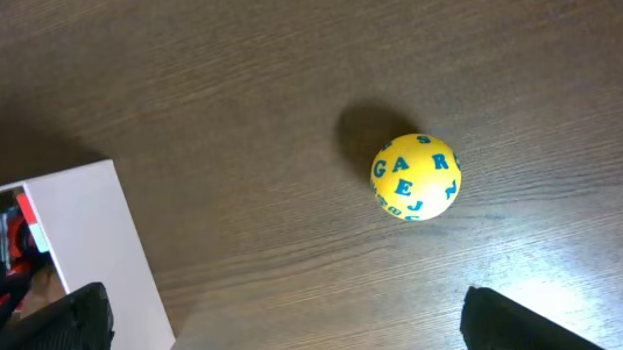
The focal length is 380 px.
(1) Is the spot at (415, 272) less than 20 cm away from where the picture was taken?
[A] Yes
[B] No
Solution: B
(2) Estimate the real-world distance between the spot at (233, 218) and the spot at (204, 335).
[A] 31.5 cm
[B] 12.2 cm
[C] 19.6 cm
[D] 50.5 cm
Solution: B
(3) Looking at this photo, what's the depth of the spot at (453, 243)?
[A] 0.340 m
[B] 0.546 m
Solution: A
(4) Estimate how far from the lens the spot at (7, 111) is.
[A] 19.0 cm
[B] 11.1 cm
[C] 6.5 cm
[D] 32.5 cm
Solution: D
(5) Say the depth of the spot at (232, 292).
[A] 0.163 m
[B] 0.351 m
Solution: B
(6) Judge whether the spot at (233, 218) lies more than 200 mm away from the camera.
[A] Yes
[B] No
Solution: A
